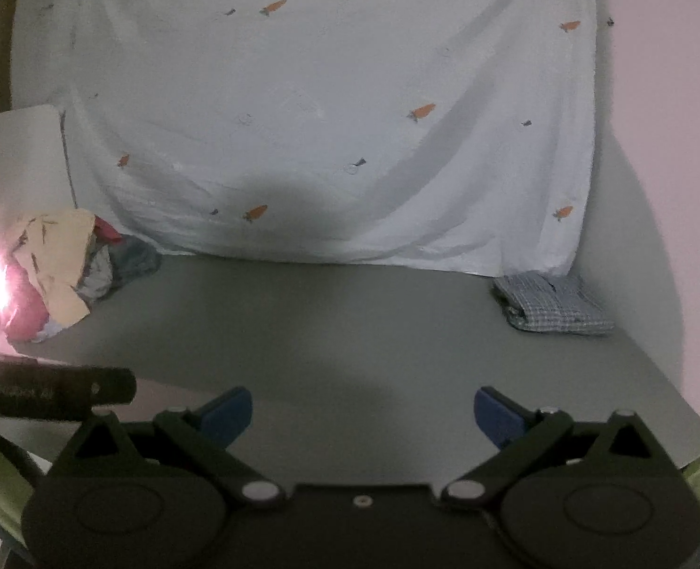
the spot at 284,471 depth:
41.5 cm.
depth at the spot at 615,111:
63.0 cm.
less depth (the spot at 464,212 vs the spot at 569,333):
The spot at 569,333.
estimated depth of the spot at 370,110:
75.3 cm.
